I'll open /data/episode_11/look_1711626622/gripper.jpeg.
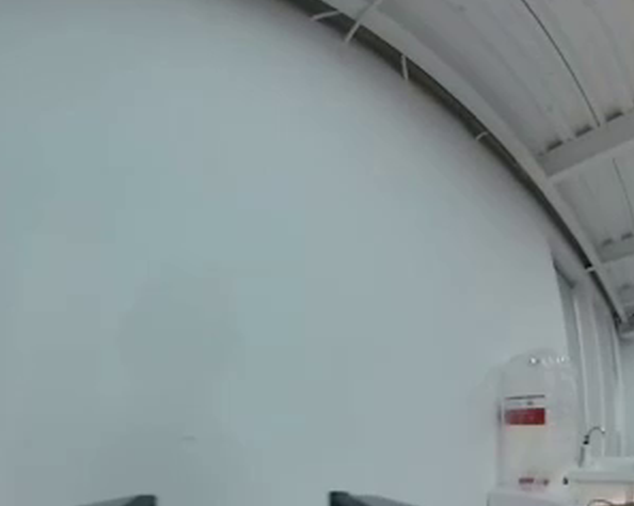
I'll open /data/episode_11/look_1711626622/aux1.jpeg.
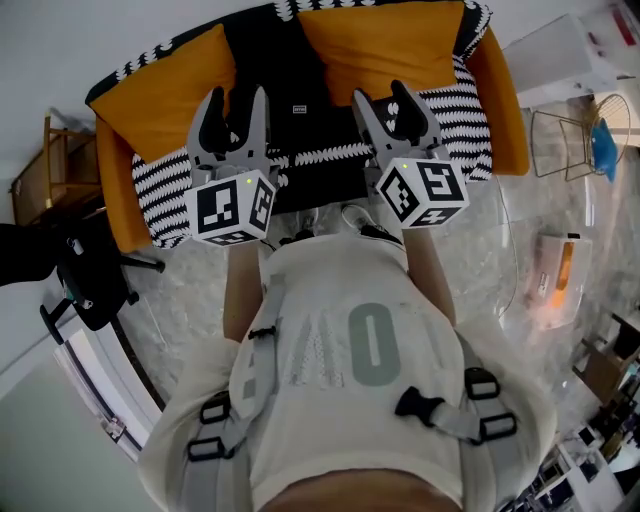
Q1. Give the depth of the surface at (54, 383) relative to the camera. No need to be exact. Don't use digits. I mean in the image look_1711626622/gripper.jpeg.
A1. Thirty-six centimetres

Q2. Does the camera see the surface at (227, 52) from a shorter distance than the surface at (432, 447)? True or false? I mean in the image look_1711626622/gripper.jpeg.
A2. False

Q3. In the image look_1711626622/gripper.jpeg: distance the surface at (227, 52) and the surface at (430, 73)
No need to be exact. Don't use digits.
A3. One hundred twelve centimetres

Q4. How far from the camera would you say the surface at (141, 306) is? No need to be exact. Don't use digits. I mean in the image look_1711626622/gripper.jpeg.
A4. Fifty centimetres

